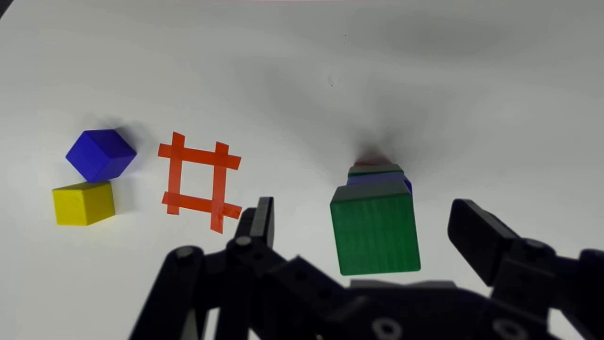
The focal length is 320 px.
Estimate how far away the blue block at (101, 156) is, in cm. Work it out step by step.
Physical size ≈ 7.1 cm
Opposite edges: (81, 134), (119, 175)
Size in the image = √((119 − 81)² + (175 − 134)²) = 56 px
Distance = focal length × physical size / size in the image = 320 × 7.1 / 56 = 40.6 cm
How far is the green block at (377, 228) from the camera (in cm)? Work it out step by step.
Physical size ≈ 4.8 cm
Opposite edges: (334, 233), (415, 224)
Size in the image = √((415 − 334)² + (233 − 224)²) = 81 px
Distance = focal length × physical size / size in the image = 320 × 4.8 / 81 = 19.0 cm
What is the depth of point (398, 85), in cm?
37.3
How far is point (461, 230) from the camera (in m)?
0.15
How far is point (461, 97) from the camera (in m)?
0.36
